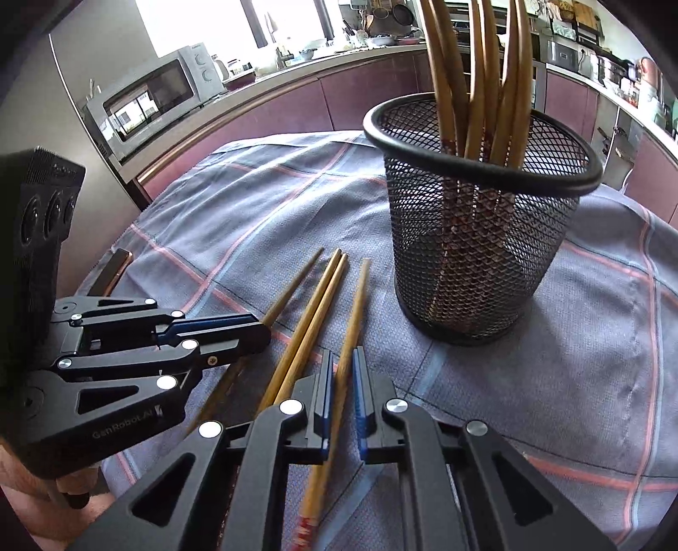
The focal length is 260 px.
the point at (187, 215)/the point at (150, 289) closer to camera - The point at (150, 289)
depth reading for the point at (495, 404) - 10 centimeters
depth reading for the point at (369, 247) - 18 centimeters
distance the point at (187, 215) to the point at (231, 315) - 21 centimeters
